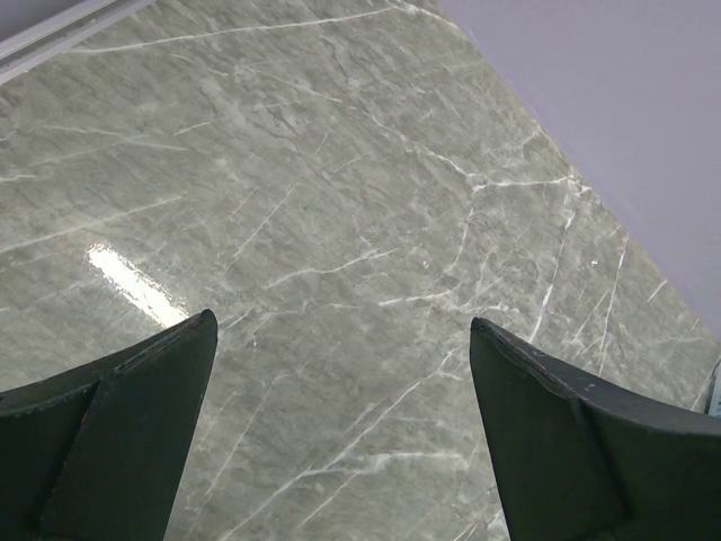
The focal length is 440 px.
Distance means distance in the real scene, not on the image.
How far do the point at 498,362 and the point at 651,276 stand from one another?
0.59 m

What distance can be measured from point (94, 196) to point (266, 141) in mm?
140

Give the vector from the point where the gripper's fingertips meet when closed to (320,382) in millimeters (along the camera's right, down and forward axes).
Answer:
(-25, 69, 203)

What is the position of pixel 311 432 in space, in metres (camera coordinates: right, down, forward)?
(-0.037, 0.123, 0.340)

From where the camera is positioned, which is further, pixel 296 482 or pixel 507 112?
pixel 507 112

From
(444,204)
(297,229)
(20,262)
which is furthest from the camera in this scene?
(444,204)

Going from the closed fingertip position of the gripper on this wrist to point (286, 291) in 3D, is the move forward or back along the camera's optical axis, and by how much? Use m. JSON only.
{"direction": "forward", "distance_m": 0.206}

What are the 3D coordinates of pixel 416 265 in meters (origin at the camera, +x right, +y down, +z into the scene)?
(0.054, -0.007, 0.418)

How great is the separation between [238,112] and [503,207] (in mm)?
294

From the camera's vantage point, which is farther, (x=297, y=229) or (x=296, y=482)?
(x=297, y=229)

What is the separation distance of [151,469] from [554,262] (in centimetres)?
49.2

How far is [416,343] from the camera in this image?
0.40 m

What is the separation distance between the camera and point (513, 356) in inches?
4.24

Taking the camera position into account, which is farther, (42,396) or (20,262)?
(20,262)

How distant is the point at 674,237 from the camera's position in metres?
0.56

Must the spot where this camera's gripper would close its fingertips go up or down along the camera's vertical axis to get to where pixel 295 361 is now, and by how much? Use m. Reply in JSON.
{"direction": "down", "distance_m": 0.051}

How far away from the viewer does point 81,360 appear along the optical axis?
11.14 inches

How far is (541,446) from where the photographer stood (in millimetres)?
91

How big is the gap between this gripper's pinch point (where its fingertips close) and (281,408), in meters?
0.21

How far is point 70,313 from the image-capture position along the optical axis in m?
0.28

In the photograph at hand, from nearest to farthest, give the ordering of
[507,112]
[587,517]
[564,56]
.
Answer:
[587,517], [564,56], [507,112]

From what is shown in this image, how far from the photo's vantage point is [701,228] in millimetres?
534

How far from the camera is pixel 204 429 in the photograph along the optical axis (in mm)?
307

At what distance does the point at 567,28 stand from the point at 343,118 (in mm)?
267

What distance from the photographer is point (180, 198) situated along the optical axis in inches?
13.13

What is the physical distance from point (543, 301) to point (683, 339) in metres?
0.27

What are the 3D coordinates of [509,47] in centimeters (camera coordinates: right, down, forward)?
(17.7, -26.4, 51.2)
